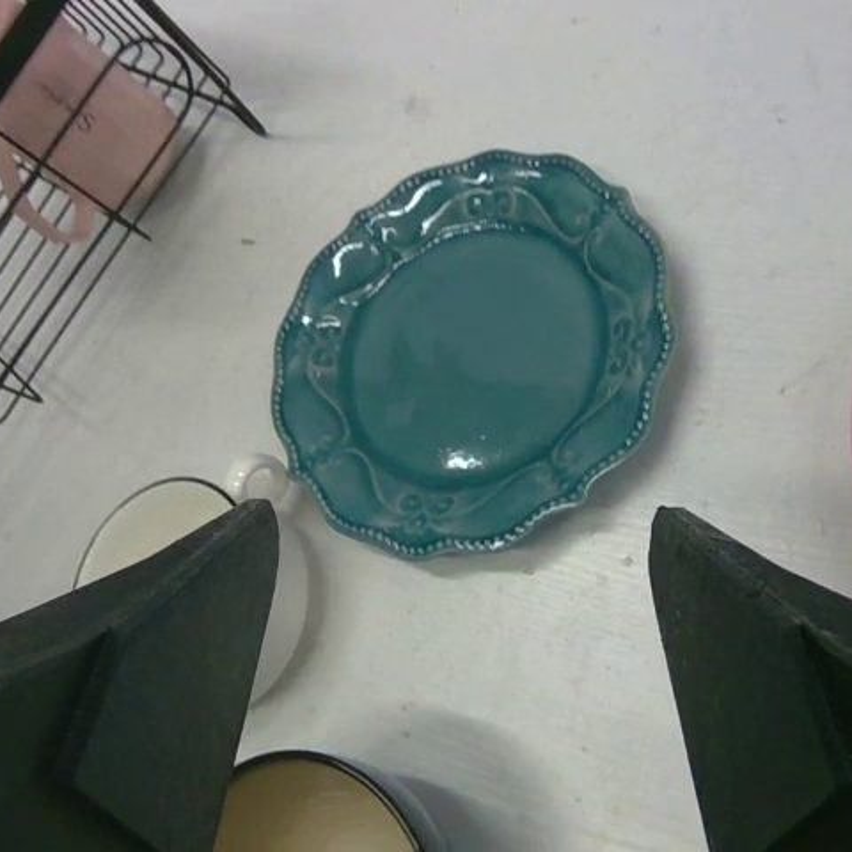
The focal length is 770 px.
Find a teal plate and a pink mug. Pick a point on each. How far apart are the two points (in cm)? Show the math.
Teal plate: at (474, 345), depth ≈ 37.3 cm
Pink mug: at (114, 151), depth ≈ 45.7 cm
Offset across the image ≈ 24.9 cm
Depth offset = 45.7 - 37.3 = 8.4 cm
Distance = sqrt(offset across the image^2 + depth offset^2) = sqrt(24.9^2 + 8.4^2) = 26.3 cm
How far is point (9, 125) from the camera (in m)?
0.42
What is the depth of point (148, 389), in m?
0.46
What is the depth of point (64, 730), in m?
0.07
